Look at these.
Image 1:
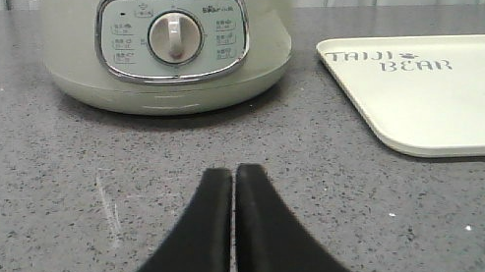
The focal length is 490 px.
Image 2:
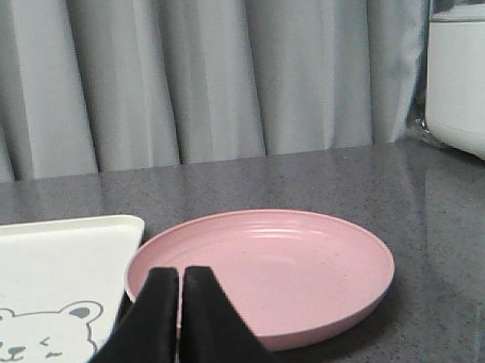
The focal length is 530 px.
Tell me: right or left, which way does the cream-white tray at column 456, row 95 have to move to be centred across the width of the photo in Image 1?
left

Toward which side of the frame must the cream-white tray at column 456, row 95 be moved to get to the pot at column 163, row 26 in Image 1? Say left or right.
left

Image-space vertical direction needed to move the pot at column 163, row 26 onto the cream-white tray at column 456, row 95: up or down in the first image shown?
down

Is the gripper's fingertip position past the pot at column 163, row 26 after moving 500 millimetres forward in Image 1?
yep

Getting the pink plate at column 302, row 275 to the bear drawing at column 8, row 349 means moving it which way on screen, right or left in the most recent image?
left

